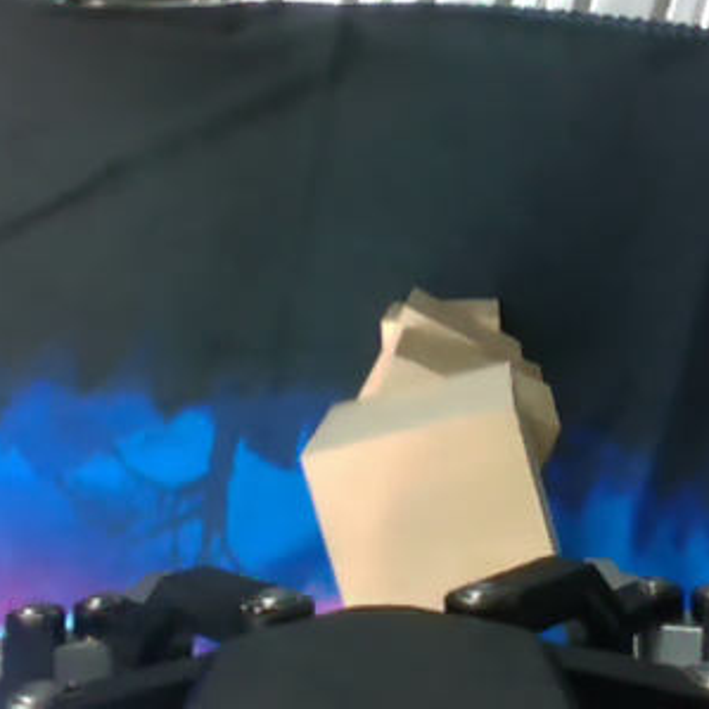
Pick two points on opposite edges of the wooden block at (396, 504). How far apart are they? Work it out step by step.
True size ≈ 6.0 cm
Endpoints: (320, 524), (533, 469)
Size in pixels = sqrt((533 - 320)^2 + (524 - 469)^2) = 220 px
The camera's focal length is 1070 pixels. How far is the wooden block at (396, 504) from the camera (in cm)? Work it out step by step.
Distance from the camera = focal length * true size / size in pixels = 1070 * 6.0 / 220 = 29.2 cm
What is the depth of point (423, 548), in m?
0.29
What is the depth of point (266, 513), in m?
0.61
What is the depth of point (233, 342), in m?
0.60
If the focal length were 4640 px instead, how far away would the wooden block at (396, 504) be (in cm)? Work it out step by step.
Distance from the camera = focal length * true size / size in pixels = 4640 * 6.0 / 220 = 126.5 cm
